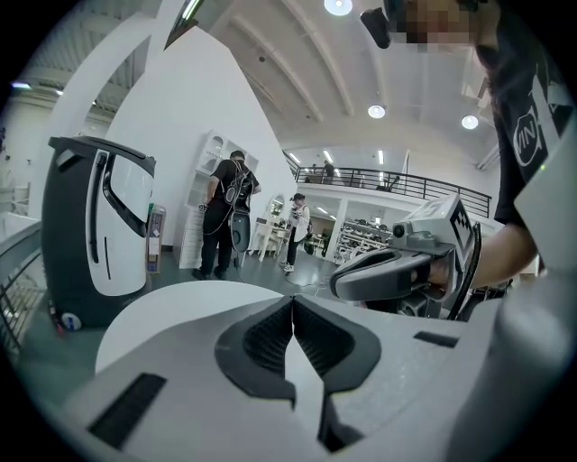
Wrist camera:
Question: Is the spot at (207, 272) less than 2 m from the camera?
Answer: Yep.

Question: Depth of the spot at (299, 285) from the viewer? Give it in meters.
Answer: About 2.30 m.

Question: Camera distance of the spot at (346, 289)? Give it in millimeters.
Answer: About 118 mm.

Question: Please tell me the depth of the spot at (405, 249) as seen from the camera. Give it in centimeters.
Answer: About 14 cm.

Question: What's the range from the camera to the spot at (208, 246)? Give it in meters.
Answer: About 1.39 m.

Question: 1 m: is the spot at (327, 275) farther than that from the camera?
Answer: Yep.

